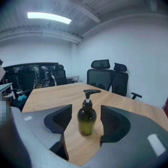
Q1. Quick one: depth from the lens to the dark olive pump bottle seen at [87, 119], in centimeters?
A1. It's about 10.3 cm away.

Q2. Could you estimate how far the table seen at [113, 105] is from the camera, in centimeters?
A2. It's 29.4 cm away.

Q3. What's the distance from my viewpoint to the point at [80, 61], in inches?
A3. Looks like 74.2 in.

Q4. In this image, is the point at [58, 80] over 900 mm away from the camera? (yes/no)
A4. Yes.

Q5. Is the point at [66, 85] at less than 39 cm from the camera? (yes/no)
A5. No.

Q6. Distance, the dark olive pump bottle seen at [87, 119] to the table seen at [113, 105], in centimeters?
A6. About 27.8 cm apart.

